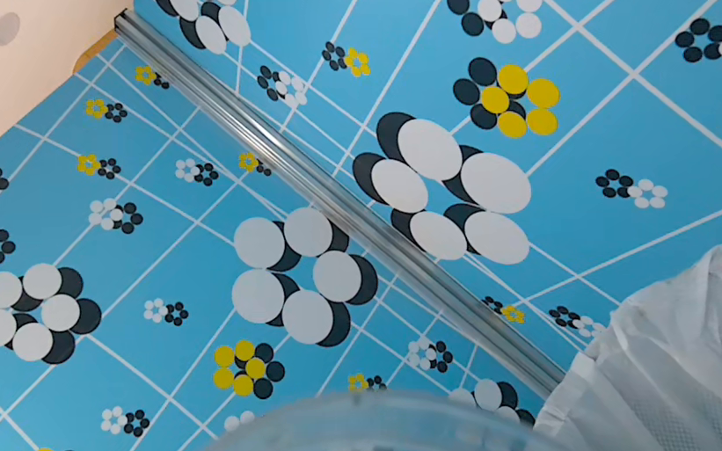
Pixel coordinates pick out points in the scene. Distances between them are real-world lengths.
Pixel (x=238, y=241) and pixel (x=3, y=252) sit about 12.7 in from each other.
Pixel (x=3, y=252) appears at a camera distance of 29.2 in.
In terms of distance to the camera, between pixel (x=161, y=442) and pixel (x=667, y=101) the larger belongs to pixel (x=161, y=442).
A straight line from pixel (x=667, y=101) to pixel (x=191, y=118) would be 25.2 in long.
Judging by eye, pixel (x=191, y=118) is 36.2 in from the camera.
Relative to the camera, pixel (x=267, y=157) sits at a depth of 36.3 in.
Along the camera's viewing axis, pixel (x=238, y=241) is 34.0 in out.
